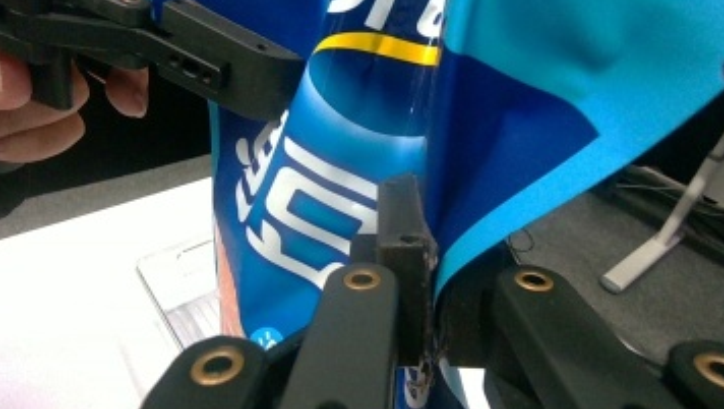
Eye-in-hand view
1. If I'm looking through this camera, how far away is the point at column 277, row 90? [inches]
4.9in from the camera.
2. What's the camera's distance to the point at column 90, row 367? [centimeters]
Maybe 40.8cm.
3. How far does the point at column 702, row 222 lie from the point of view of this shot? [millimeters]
The point at column 702, row 222 sits about 1676mm away.
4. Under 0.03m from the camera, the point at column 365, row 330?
No.
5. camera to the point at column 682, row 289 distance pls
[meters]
1.412m from the camera.
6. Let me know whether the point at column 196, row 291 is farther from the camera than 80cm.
No.
